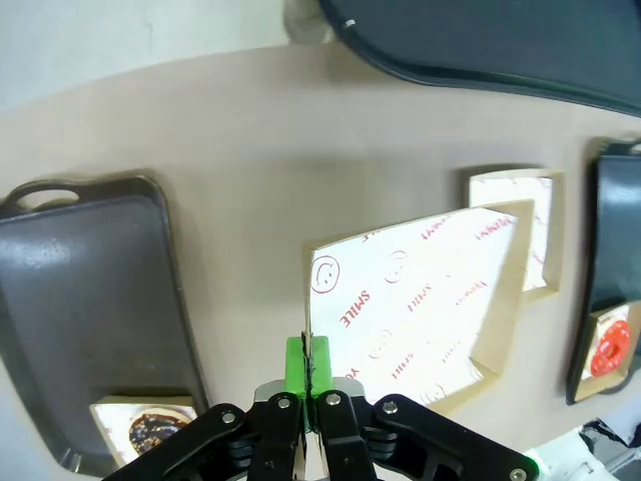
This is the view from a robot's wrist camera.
How far off is the surface at (222, 371) from whoever took this picture? Use centimetres.

36.9 centimeters

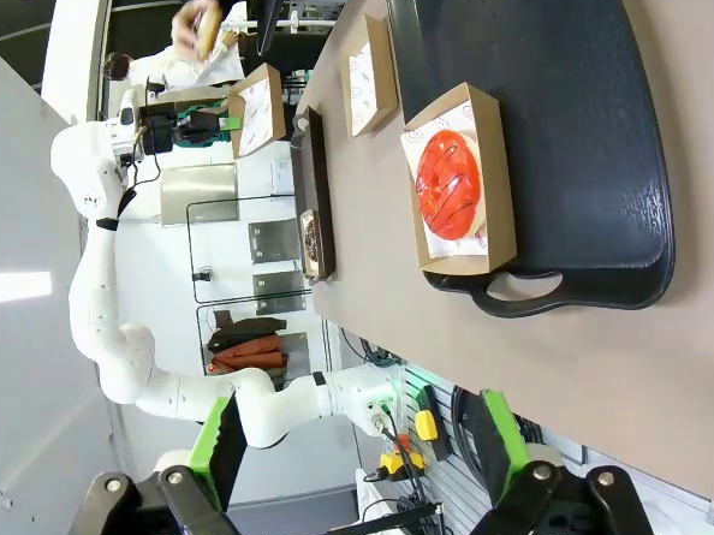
How far off is the surface at (248, 364) from whoever took this picture? Use centimetres.

384.6 centimeters

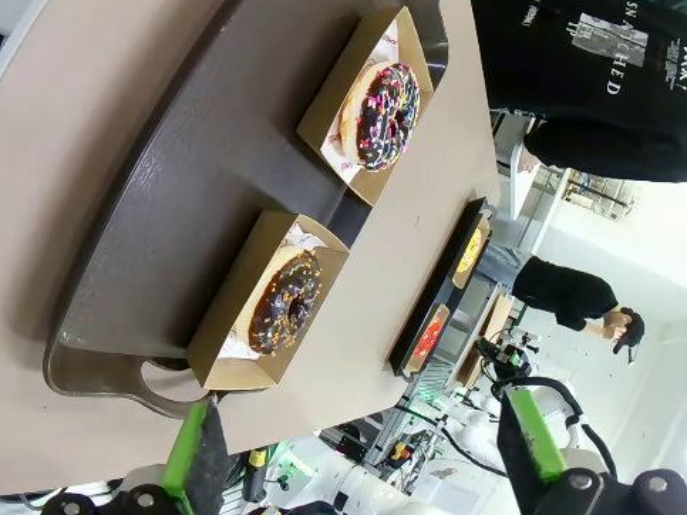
How far off is the surface at (88, 329) from whoever took this picture? Use centimetres.

28.0 centimeters

